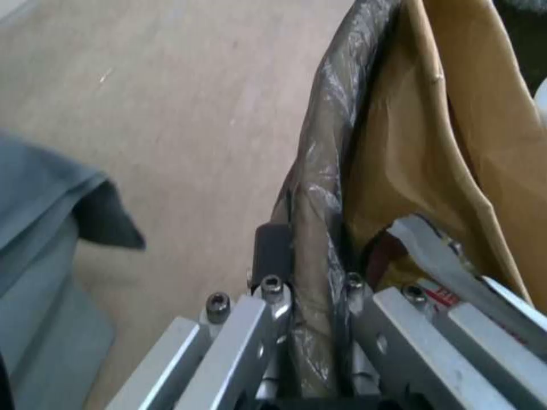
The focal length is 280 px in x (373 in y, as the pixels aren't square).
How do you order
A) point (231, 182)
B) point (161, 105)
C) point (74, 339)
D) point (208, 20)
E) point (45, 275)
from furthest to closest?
point (208, 20), point (161, 105), point (231, 182), point (74, 339), point (45, 275)

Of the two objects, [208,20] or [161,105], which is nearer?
[161,105]

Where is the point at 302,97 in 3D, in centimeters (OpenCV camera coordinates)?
(8.7, -24.4, 83.0)

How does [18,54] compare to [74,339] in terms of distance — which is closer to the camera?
[74,339]

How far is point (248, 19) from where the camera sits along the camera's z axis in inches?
40.57

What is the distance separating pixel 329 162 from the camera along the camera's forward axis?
12.7 centimetres

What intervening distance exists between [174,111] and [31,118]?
1.166 ft

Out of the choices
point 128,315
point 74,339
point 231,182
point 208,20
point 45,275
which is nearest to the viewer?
point 45,275

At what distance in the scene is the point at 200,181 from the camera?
666 millimetres

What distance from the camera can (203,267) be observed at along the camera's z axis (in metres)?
0.566

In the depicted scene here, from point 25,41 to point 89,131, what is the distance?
0.405m

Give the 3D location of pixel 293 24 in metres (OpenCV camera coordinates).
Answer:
(0.072, -0.506, 1.032)

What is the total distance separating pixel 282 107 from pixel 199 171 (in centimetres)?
28.3

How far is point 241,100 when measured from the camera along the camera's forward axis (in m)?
0.807

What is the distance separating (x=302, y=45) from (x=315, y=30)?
0.100 m

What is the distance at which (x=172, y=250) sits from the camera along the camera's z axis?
58.0 cm

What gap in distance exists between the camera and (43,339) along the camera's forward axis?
342 mm

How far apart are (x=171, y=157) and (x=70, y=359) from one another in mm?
389

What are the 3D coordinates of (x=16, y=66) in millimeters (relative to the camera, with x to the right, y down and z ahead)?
(-728, -298, 787)

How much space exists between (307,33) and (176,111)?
53.5 cm

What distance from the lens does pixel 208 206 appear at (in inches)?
25.05

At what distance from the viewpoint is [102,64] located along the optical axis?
82.5 centimetres
